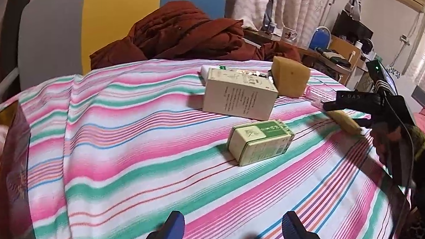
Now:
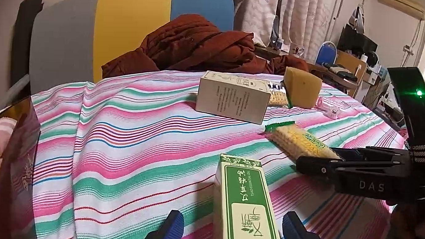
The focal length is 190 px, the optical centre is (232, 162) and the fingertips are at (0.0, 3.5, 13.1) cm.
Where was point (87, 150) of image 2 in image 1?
[75, 153]
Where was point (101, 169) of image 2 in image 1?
[90, 172]
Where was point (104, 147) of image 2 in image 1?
[92, 149]
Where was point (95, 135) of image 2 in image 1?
[82, 138]
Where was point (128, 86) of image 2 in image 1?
[114, 80]
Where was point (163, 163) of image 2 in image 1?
[148, 162]
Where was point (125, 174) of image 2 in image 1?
[113, 175]
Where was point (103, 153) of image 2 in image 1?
[91, 155]
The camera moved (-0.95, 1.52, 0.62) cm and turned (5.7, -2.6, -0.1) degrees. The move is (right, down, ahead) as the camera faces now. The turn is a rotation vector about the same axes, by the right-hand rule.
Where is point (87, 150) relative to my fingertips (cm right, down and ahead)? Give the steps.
Match in image 1: (75, 153)
Lens distortion: large, but it has little effect on this depth
Without the rotation = (75, 153) rotated by (-5.7, 2.6, 0.1) degrees = (89, 172)
Shift in y = 172 − 150 = 22 px
Pixels from centre = 172 − 162 = 10 px
Depth = (focal length × move down − pixels from centre × move ahead) / shift = (190 × 1.52 − 10 × 0.62) / 22 = (288.8 − 6.2) / 22 = 282.6 / 22 = 12.8 cm
Right of the camera ≈ -12.4 cm
Down from the camera ≈ -1.1 cm
From the fingertips = (right, down, depth) − fingertips = (-12.4, -1.1, 12.8) − (0.0, 3.5, 13.1) = (-12.4, -4.6, -0.3) cm
Would the fingertips close on that exact spot? no
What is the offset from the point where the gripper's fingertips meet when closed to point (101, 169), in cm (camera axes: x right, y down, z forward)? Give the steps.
Match in image 1: (90, 172)
Lens distortion: large, but it has little effect on this depth
Without the rotation = (90, 172) rotated by (-5.7, 2.6, 0.1) degrees = (102, 190)
Shift in y = 190 − 169 = 21 px
Pixels from centre = 190 − 162 = 28 px
Depth = (focal length × move down − pixels from centre × move ahead) / shift = (190 × 1.52 − 28 × 0.62) / 21 = (288.8 − 17.36) / 21 = 271.44 / 21 = 12.9 cm
Right of the camera ≈ -10.8 cm
Down from the camera ≈ 0.6 cm
From the fingertips = (right, down, depth) − fingertips = (-10.8, 0.6, 12.9) − (0.0, 3.5, 13.1) = (-10.8, -2.9, -0.2) cm
Would the fingertips close on that exact spot? no
